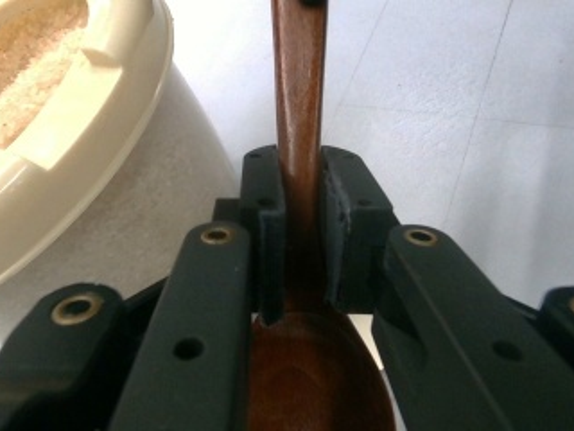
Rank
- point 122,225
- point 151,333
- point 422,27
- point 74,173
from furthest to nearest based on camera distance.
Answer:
point 422,27 > point 122,225 > point 74,173 > point 151,333

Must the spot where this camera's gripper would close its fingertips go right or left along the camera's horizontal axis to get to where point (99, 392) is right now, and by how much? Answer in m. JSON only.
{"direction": "left", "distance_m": 0.028}

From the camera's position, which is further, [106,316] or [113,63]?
[113,63]

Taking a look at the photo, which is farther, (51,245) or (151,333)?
(51,245)

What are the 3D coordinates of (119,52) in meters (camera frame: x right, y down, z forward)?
(-0.056, -0.055, 0.128)

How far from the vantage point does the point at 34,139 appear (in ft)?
0.39

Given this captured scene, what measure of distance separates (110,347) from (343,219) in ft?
0.18

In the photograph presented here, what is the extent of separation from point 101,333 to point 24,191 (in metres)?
0.07

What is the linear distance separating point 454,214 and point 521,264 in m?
0.04

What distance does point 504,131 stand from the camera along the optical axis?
0.24m

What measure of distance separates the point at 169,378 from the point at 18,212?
92 millimetres

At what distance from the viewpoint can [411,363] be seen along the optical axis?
7.2cm

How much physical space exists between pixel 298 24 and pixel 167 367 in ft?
0.25

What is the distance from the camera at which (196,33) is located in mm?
398

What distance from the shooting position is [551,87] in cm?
24.7

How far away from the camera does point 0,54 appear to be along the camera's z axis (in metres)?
0.21

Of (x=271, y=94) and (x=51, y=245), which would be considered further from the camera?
(x=271, y=94)

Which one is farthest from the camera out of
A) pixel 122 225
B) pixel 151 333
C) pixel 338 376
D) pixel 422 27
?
pixel 422 27

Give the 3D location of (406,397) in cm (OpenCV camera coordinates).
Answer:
(2.2, 3.4, 7.3)

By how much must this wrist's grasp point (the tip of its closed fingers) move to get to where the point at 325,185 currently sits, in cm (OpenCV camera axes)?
(1.0, -0.3, -0.6)

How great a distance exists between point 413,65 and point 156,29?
205 millimetres

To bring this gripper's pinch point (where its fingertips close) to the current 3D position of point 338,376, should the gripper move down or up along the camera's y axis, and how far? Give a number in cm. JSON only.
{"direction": "down", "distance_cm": 4.4}

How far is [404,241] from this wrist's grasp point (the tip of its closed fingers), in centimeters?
3.8

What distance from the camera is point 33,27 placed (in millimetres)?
206

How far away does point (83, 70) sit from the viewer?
128 mm

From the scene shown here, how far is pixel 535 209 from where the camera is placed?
21.2cm

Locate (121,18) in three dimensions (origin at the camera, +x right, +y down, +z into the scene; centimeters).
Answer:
(-5.9, -7.0, 13.6)
